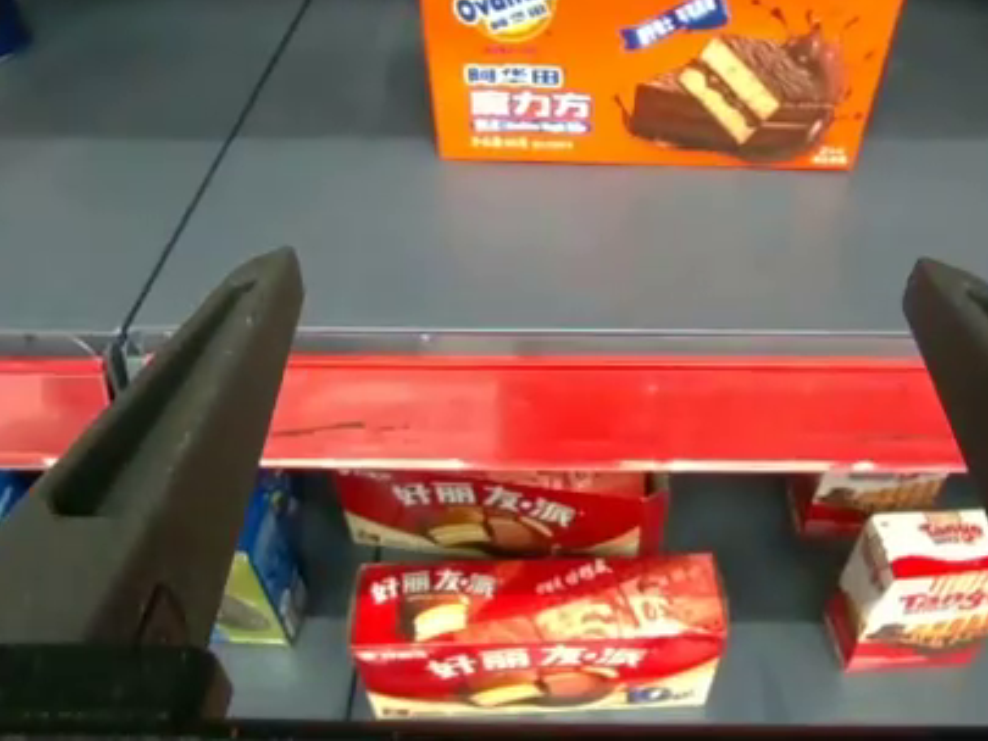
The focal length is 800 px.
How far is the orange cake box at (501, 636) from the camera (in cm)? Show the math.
Real size ~ 23.1 cm
Edge pixels: (352, 642), (725, 629)
Apparent size = sqrt((725 - 352)**2 + (642 - 629)**2) = 373 px
Depth = focal length * real size / apparent size = 800 * 23.1 / 373 = 49.5 cm
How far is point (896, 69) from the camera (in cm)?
41.4
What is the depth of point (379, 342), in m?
0.268
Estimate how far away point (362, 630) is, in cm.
49.1
